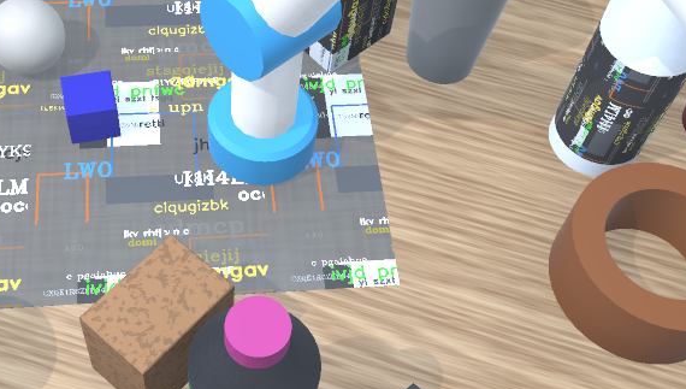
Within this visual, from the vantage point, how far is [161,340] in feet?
1.63

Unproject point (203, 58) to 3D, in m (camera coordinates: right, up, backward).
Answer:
(-0.099, 0.097, -0.690)

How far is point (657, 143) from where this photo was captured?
0.69 meters

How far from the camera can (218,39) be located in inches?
21.58

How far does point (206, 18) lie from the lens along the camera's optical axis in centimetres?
54.5

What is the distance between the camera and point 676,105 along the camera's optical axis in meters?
0.71

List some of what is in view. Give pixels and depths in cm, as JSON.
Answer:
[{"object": "cup", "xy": [457, 4], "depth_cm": 62.3}, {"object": "cube", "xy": [90, 106], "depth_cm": 61.6}]

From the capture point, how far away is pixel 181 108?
663 mm

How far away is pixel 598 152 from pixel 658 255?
0.253 ft

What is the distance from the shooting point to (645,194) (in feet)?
2.02

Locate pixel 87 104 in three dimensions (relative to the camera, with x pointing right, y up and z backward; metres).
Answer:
(-0.164, 0.058, -0.616)

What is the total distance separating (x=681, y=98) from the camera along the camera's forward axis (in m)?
0.72
